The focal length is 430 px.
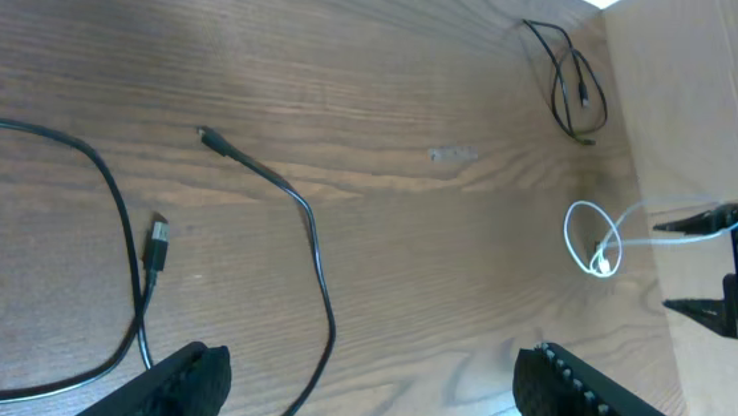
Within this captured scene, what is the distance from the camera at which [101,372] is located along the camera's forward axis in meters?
0.272

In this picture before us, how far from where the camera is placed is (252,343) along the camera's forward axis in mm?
331

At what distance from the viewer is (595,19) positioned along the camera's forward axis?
2.655ft

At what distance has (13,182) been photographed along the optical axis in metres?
0.264

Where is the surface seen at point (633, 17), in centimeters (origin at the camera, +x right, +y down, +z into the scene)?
(49.5, -35.5, 79.8)

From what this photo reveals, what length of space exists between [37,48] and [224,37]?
13.0 centimetres

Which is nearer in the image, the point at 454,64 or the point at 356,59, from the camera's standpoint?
the point at 356,59

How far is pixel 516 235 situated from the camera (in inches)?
21.55

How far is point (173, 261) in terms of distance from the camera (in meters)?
0.308

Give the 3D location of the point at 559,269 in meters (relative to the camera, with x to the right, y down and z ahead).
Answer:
(0.264, 0.085, 0.592)

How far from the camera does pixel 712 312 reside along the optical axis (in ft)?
1.603

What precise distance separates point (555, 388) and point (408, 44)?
1.517ft

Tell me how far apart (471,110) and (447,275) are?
0.692 feet

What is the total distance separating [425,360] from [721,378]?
628mm

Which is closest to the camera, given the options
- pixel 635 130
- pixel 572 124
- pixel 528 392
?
pixel 528 392

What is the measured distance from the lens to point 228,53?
1.185ft

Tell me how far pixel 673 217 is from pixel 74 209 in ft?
2.886

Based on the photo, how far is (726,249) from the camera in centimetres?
70.0

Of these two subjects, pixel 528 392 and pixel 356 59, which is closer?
pixel 528 392

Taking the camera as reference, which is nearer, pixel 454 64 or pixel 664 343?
pixel 454 64

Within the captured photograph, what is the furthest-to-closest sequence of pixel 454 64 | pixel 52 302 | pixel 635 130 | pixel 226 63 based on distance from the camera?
pixel 635 130, pixel 454 64, pixel 226 63, pixel 52 302

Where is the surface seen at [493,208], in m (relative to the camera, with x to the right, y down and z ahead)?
(0.153, 0.000, 0.528)

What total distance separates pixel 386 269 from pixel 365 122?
147 millimetres
